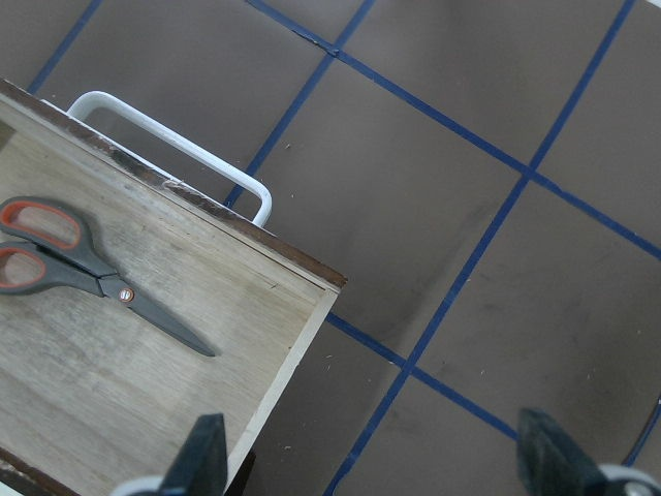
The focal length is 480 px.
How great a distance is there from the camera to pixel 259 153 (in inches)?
19.61

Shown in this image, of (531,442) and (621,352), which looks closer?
(531,442)

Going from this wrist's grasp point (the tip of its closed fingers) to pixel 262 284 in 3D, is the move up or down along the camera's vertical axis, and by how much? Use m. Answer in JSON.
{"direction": "up", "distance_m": 0.031}

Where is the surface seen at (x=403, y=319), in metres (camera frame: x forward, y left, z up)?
(0.487, -0.072, -0.071)

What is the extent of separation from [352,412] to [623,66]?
1.512 ft

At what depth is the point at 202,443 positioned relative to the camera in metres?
0.126

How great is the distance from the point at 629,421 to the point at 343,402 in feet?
0.952

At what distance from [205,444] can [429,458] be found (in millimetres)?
406

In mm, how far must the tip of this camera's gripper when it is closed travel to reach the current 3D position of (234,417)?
225

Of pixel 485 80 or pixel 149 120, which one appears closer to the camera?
pixel 149 120

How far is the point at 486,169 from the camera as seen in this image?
499 millimetres

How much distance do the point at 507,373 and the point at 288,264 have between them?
285mm

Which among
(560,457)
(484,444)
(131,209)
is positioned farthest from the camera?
(484,444)

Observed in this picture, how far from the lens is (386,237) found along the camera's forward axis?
49.3 cm

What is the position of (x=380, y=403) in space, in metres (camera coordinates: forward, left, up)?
(0.481, -0.049, -0.154)

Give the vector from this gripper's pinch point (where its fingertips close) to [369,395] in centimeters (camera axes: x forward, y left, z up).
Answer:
(32.1, -2.5, -8.8)

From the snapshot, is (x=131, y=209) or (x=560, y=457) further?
(x=131, y=209)

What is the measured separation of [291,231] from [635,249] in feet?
1.168

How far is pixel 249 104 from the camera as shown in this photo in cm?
50.1

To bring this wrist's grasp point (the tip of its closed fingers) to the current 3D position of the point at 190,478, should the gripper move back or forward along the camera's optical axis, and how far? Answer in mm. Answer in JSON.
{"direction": "back", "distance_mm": 49}

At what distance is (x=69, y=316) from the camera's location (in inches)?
14.23

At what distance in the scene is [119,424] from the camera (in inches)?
13.83

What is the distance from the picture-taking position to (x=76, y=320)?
14.23 inches

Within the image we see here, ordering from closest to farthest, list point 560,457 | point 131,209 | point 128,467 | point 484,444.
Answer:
point 560,457 → point 128,467 → point 131,209 → point 484,444

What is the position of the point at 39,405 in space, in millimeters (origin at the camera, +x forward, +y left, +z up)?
(349, 213, -114)

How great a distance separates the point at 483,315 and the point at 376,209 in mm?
154

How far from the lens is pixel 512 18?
51.0cm
